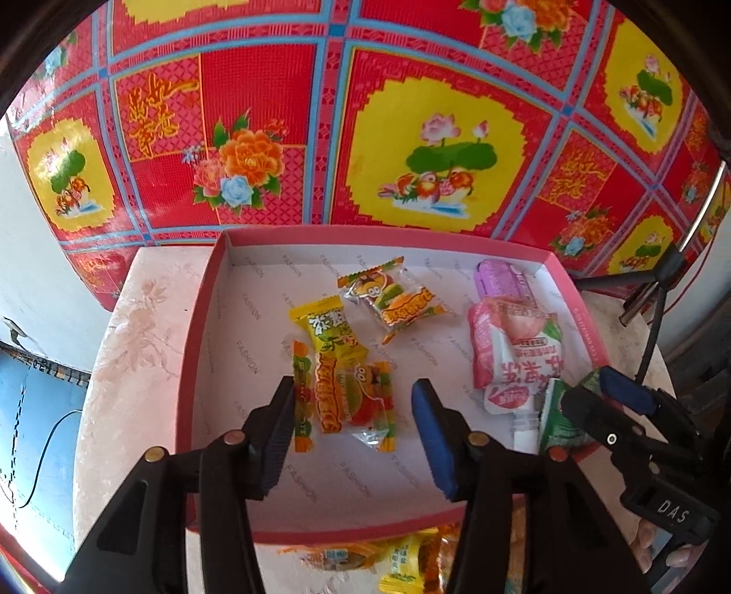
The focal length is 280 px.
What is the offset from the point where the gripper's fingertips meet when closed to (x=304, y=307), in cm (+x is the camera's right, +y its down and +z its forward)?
(-2.7, -3.7, 2.5)

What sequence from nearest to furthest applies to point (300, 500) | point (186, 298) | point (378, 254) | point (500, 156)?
point (300, 500)
point (500, 156)
point (186, 298)
point (378, 254)

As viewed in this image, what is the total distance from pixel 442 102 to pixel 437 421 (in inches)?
6.15

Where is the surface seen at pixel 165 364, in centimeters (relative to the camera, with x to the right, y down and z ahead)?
(-11.1, 3.2, 13.6)

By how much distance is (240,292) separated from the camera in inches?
6.70

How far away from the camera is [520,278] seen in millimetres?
197

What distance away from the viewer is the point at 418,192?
0.556 ft

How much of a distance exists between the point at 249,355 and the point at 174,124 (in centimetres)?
15.0

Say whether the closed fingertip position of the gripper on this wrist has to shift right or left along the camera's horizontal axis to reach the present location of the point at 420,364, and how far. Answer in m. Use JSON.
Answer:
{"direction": "right", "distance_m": 0.040}

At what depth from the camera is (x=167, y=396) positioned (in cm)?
12.6

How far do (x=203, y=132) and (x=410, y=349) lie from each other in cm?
18.4

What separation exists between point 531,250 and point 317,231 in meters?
0.181

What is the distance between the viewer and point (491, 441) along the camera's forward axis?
70 millimetres

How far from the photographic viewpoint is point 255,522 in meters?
0.099

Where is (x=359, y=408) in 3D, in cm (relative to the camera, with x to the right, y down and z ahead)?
(0.3, 4.4, 12.2)

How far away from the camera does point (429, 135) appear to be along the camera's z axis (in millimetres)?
135

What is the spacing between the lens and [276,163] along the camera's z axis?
14.8 centimetres

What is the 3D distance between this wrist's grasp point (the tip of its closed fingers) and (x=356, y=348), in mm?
20

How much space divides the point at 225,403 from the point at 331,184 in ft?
0.470

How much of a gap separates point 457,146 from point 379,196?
6.1 cm

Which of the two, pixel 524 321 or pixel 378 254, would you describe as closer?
pixel 524 321

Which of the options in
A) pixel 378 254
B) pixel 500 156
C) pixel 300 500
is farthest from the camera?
pixel 378 254

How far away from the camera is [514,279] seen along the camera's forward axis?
19.5 centimetres

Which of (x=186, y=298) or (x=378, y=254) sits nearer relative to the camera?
(x=186, y=298)

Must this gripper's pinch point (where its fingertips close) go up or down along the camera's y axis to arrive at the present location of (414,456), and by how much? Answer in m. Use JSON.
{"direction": "down", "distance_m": 0.042}

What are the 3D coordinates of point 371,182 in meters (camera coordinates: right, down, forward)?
(0.011, -0.081, 0.164)

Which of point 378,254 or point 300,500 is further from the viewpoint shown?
point 378,254
